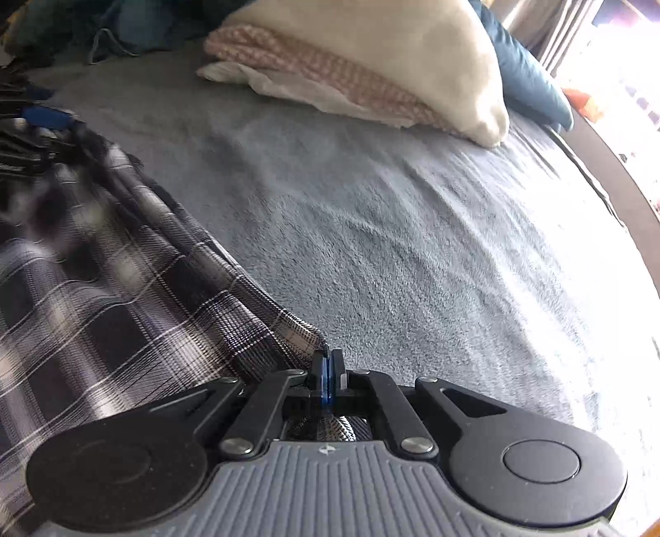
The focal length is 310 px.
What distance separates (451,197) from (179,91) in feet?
1.123

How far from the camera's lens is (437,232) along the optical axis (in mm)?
277

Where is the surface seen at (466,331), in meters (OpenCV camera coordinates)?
(0.109, 0.037, 0.230)

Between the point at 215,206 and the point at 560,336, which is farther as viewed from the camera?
the point at 560,336

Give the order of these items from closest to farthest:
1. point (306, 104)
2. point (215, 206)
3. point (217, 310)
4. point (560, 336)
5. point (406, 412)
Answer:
point (406, 412) < point (217, 310) < point (215, 206) < point (560, 336) < point (306, 104)

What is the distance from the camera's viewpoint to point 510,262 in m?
0.293

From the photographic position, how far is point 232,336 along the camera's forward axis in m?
0.164

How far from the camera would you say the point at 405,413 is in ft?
0.230

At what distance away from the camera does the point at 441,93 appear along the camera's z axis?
0.330 m

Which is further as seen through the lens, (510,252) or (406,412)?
(510,252)

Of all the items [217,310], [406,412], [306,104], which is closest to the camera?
[406,412]

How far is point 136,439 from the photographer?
0.051 m

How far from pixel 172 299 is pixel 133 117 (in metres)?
0.229

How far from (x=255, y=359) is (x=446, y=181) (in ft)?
0.966

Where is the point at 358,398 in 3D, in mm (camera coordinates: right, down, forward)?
(9, 37, 96)

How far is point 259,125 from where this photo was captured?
28.2cm

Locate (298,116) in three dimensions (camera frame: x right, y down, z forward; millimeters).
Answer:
(-39, -193, 311)

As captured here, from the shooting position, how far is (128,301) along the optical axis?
0.155 meters

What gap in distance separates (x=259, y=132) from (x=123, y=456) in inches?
11.83

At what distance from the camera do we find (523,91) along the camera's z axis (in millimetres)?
605

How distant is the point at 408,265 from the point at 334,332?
8.9 cm

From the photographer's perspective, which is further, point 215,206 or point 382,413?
point 215,206

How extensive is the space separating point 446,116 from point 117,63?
0.490 metres
